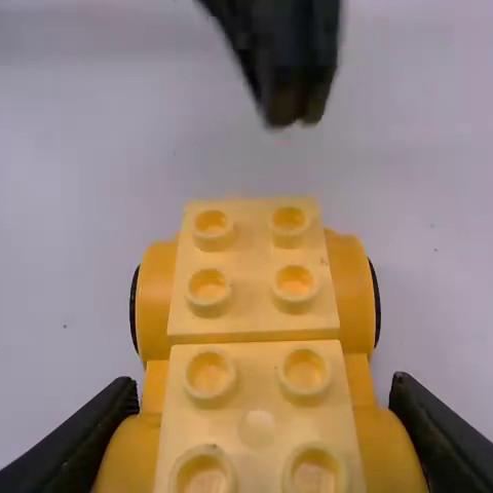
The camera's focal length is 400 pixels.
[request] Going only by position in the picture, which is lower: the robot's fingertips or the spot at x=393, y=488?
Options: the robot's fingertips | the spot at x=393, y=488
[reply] the spot at x=393, y=488
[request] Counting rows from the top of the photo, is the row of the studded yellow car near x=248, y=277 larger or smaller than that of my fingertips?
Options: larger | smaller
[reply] smaller
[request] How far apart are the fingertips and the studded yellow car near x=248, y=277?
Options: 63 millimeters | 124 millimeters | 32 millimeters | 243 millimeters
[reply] 32 millimeters
